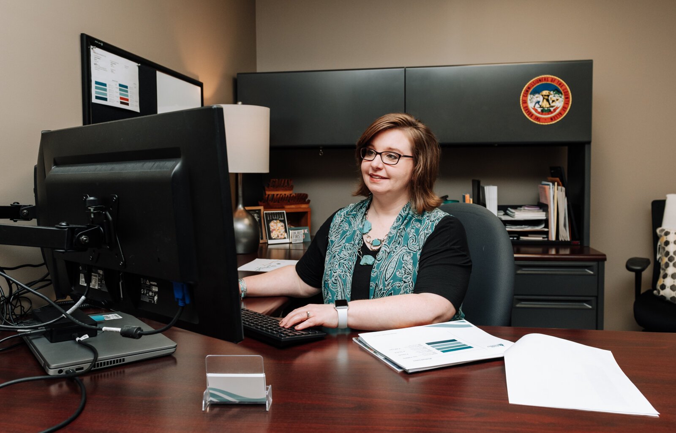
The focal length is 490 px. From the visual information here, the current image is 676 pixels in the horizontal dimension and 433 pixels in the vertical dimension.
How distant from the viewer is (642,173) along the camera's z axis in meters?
3.12

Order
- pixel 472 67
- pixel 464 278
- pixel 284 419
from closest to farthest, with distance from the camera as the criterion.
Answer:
pixel 284 419 < pixel 464 278 < pixel 472 67

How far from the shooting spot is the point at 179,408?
78 cm

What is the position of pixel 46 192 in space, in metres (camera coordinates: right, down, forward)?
(-0.62, -0.05, 1.05)

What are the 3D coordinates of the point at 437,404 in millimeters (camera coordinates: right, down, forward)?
(160, 304, 798)

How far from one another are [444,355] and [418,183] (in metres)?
0.74

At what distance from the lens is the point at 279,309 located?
5.04 ft

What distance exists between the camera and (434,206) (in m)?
1.59

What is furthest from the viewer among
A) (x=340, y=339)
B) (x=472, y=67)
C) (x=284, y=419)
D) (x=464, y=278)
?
(x=472, y=67)

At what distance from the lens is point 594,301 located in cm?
260

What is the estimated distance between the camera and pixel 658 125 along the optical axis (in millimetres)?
3074

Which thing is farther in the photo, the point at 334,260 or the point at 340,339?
the point at 334,260

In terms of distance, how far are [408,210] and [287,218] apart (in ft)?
5.54

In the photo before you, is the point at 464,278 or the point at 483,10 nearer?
the point at 464,278

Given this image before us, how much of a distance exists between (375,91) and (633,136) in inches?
65.7

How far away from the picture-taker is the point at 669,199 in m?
2.72

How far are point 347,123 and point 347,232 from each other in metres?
1.42

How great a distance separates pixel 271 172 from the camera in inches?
137

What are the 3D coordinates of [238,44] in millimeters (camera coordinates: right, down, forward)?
(-638, -1102, 3168)

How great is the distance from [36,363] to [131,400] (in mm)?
294

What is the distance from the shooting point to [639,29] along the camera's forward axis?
10.0 feet

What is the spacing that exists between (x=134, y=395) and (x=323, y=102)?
2.33 m
